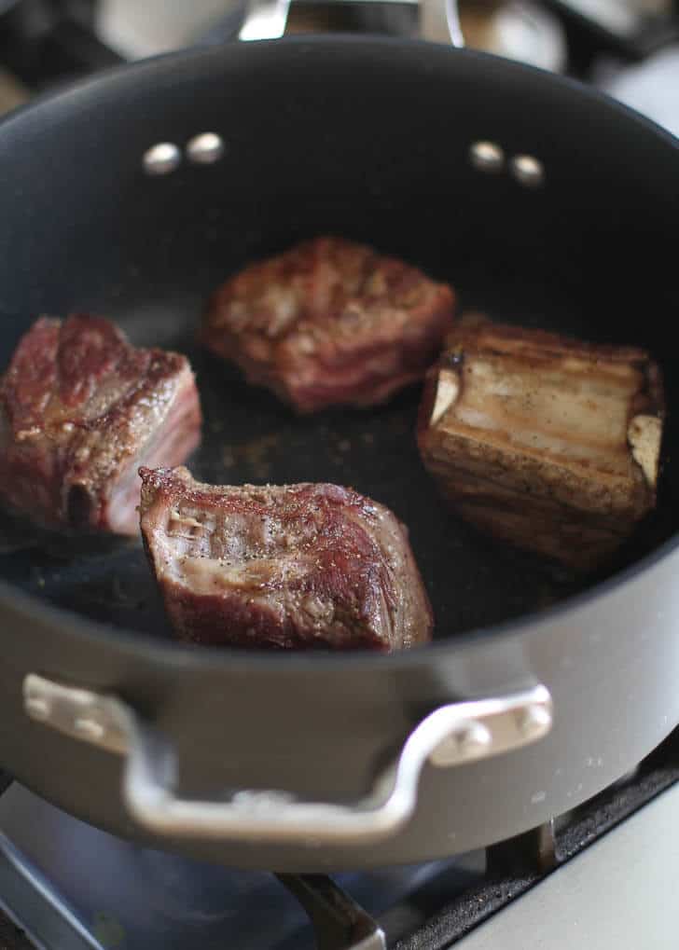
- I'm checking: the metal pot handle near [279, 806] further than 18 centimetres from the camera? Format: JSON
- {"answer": true}
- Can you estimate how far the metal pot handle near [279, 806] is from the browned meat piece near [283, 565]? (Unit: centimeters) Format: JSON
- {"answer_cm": 13.2}
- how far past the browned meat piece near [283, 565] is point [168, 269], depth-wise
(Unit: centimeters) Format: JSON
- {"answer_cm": 17.1}
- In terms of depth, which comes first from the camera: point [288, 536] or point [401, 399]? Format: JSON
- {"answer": "point [288, 536]"}
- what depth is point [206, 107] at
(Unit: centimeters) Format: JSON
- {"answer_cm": 66.1}
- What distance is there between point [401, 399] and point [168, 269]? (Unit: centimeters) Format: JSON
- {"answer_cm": 11.7}
